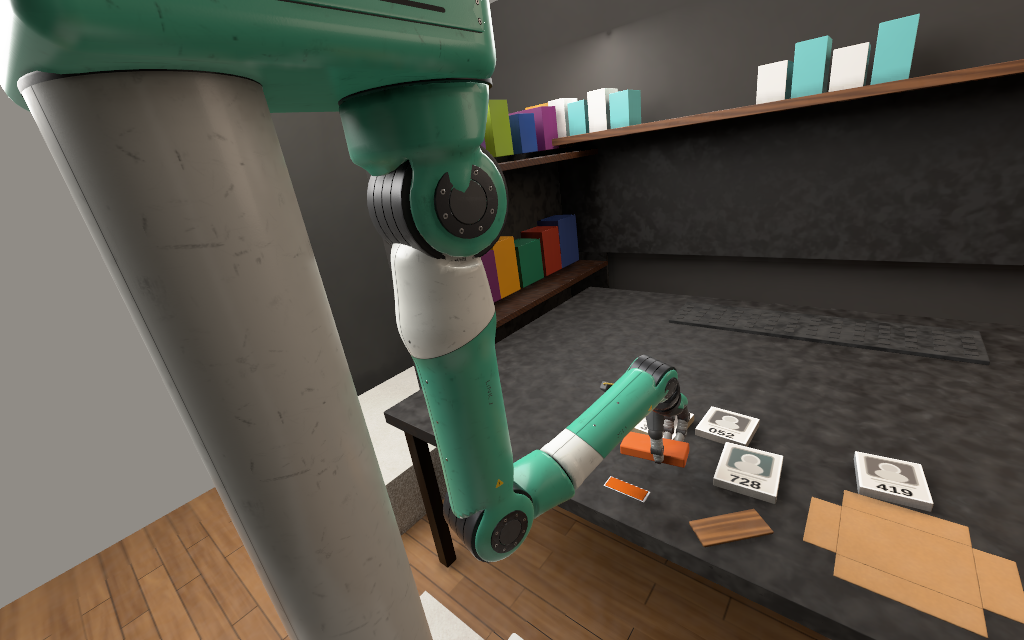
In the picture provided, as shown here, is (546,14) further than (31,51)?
Yes

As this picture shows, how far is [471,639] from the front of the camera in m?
1.390

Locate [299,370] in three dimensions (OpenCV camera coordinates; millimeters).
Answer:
(-150, 36, 299)

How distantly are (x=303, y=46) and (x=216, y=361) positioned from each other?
0.197m

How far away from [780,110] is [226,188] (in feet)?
6.564

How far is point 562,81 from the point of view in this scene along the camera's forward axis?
2.486 meters

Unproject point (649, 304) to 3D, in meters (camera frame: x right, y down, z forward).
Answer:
(0.656, -0.074, 2.019)

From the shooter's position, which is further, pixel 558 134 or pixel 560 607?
pixel 558 134

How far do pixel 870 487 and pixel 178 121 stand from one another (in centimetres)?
119.0

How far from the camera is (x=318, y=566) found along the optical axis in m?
0.339

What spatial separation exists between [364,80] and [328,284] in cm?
232.0

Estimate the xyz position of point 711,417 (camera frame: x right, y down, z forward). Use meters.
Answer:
(0.534, 0.261, 1.133)

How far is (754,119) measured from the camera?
1889 mm

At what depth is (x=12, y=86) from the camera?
9.87 inches

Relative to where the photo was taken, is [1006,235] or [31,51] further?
[1006,235]

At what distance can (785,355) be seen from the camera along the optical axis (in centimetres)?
141.7

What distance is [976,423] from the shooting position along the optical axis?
1.010 meters

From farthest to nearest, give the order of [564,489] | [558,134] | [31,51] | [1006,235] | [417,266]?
[558,134] > [1006,235] > [564,489] > [417,266] > [31,51]

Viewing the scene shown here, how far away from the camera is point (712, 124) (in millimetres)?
1998

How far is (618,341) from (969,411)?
0.967 metres

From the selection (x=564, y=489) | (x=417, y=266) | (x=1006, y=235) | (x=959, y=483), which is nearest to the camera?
(x=417, y=266)

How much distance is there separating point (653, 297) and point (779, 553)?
144.5cm

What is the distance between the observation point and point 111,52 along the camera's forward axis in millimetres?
191
